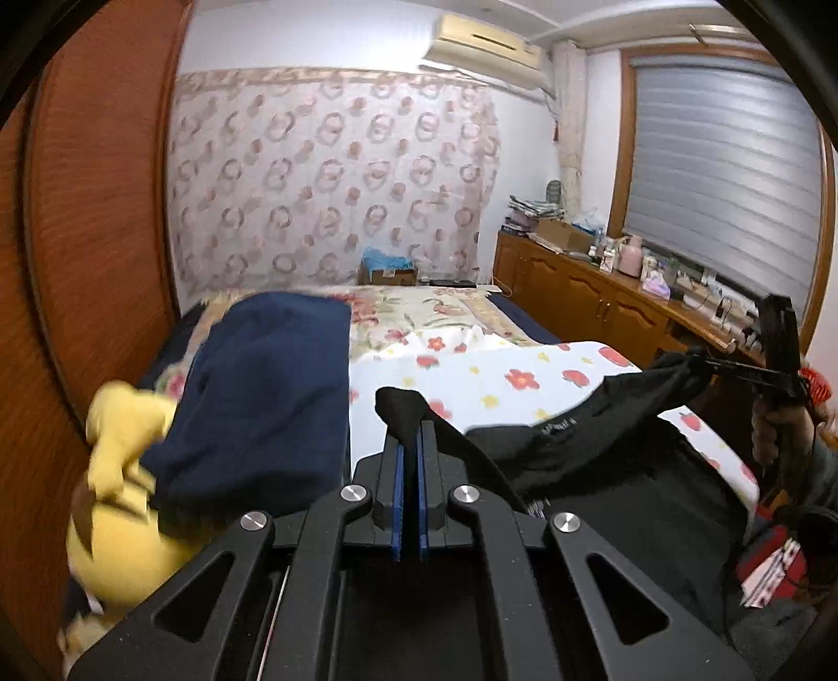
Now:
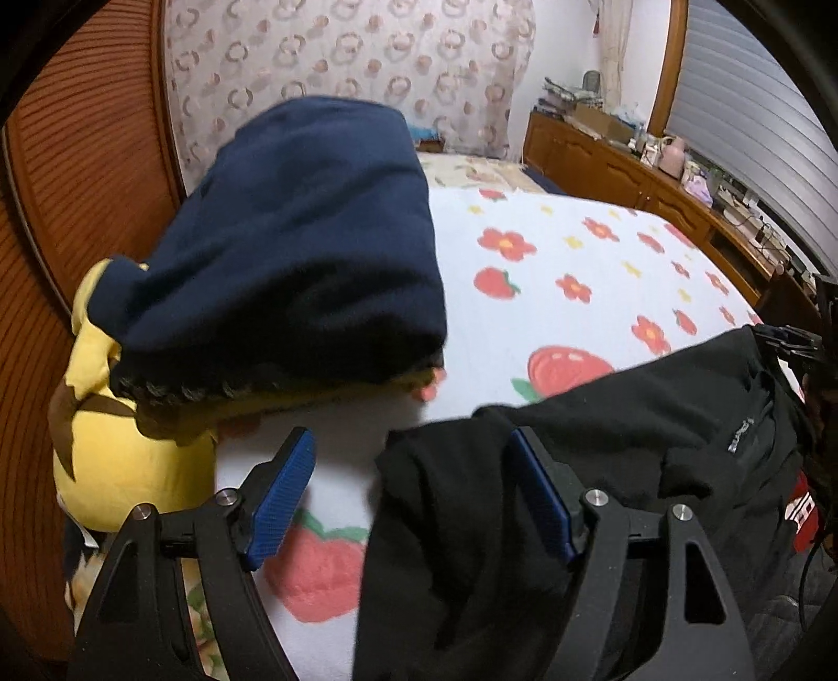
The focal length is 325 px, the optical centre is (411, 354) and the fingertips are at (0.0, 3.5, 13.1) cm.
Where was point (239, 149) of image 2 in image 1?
[225, 344]
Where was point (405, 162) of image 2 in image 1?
[331, 383]
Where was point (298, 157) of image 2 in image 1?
[261, 378]
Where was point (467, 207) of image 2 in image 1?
[402, 379]
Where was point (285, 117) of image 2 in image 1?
[257, 316]
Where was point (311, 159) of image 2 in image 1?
[269, 382]
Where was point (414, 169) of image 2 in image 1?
[338, 386]
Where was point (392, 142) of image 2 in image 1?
[326, 360]
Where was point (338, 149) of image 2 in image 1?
[286, 373]
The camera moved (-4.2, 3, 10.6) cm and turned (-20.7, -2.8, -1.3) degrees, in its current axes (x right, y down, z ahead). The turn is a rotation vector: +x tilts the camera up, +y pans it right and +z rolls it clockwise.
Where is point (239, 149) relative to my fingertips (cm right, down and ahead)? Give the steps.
In image 1: (225, 344)
Lens distortion: too large to triangulate
Depth ~ 16.7 cm
Right of the camera ~ -11.8 cm
Down from the camera ~ -14.1 cm
Offset = (right, down, depth) - fingertips = (-11.8, -14.1, 16.7) - (0.0, 3.5, 13.1) = (-11.8, -17.6, 3.6) cm
Between the fingers? no
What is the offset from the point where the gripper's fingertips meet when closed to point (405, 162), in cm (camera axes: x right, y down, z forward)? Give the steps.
In image 1: (331, 383)
Lens distortion: too large to triangulate
Depth ~ 15.5 cm
Right of the camera ~ -0.3 cm
Down from the camera ~ -10.4 cm
Offset = (right, down, depth) - fingertips = (-0.3, -10.4, 15.5) - (0.0, 3.5, 13.1) = (-0.3, -13.9, 2.4) cm
Between the fingers? no
